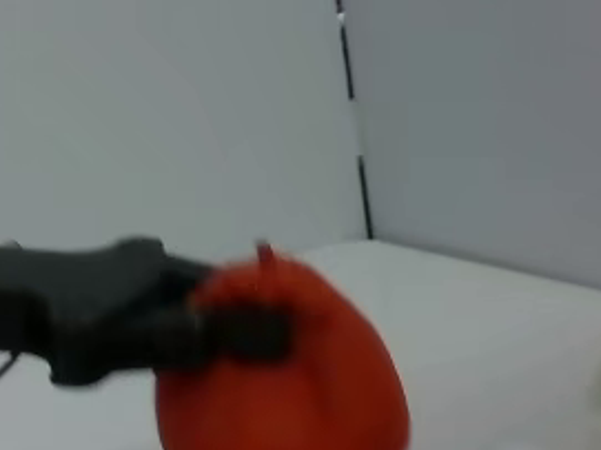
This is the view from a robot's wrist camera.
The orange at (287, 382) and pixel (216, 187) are 46.8 centimetres apart.
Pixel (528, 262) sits 84.2 centimetres from the camera.
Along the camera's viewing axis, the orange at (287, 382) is 48.9 centimetres out.
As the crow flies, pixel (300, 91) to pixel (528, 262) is 21.9 centimetres.
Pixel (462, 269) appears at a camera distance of 89.1 centimetres.
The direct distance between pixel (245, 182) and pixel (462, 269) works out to 16.9 centimetres.
